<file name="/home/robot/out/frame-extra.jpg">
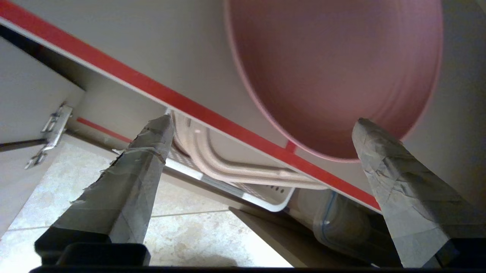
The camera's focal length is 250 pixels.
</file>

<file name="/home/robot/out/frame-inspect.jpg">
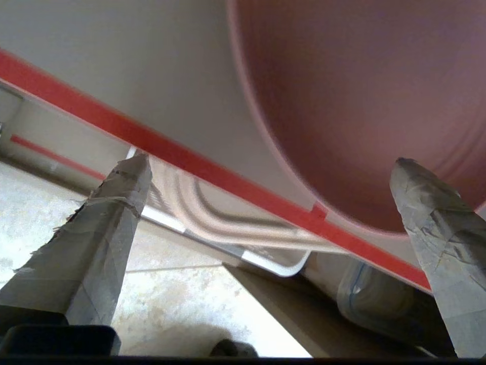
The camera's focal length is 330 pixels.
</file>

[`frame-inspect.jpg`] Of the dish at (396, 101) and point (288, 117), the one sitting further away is the dish at (396, 101).
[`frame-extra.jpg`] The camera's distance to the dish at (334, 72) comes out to 0.20 meters.
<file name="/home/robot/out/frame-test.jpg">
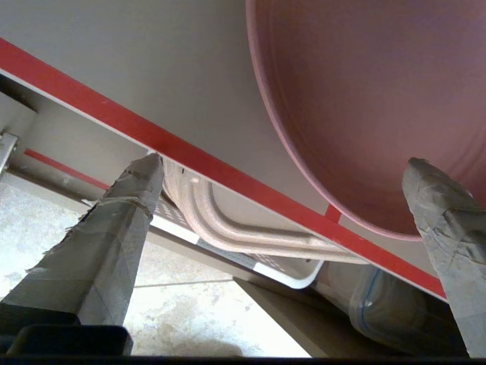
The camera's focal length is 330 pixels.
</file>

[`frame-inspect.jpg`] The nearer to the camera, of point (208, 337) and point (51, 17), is point (51, 17).
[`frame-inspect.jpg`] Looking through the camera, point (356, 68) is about 0.17 meters away.
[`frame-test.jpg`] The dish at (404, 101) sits 0.18 meters from the camera.
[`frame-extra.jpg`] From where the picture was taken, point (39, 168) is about 0.43 meters away.
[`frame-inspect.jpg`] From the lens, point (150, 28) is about 0.13 meters away.
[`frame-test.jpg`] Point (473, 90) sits 0.20 meters from the camera.
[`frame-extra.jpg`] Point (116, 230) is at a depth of 0.07 meters.
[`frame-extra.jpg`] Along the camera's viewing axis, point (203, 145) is 0.27 meters out.
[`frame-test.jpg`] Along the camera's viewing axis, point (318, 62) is 0.16 meters out.
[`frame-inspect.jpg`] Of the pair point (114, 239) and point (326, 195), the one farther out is point (326, 195).
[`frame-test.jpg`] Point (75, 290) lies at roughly 0.08 meters from the camera.
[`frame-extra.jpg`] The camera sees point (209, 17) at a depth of 0.16 meters.
